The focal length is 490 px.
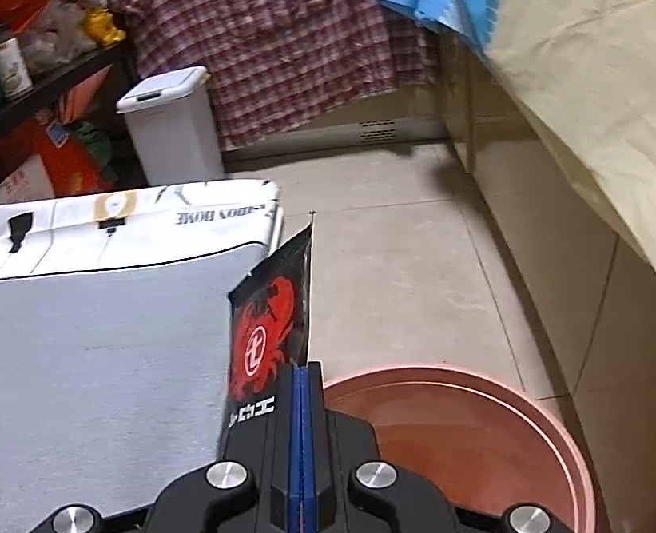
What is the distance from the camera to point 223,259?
46.5cm

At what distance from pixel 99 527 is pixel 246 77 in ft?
4.260

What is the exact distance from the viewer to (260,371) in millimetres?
140

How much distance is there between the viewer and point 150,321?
0.409 meters

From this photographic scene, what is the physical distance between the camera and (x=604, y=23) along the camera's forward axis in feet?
0.846

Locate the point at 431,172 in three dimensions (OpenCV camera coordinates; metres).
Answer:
(0.269, -0.243, 1.242)

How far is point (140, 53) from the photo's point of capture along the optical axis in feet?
3.900

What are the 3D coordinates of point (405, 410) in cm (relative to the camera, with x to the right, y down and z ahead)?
(6.6, 12.0, 39.5)

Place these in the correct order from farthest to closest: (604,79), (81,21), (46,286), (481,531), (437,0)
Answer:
(81,21) > (437,0) > (46,286) > (604,79) > (481,531)

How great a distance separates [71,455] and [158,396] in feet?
0.264

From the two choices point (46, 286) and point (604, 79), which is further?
point (46, 286)

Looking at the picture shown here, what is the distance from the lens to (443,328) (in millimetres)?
802

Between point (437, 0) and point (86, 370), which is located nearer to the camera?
point (86, 370)

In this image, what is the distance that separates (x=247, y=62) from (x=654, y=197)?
3.879 feet

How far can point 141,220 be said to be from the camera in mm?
546

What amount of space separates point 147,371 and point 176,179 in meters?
0.913

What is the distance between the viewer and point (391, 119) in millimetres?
1353

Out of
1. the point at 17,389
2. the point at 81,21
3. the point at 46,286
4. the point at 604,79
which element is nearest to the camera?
the point at 604,79

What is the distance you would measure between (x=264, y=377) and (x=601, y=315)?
0.413m

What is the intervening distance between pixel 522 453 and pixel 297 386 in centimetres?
31.0

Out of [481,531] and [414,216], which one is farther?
[414,216]

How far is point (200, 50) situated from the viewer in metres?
1.188

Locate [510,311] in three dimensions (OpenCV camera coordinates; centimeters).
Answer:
(31.5, 7.7, 80.5)
